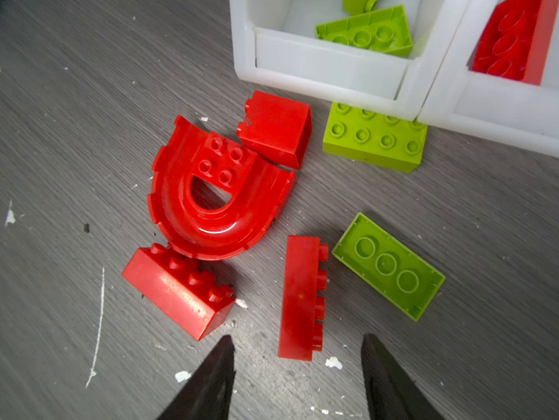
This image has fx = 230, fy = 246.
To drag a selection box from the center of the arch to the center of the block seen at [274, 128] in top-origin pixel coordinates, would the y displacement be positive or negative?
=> negative
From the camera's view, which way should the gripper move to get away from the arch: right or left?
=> right
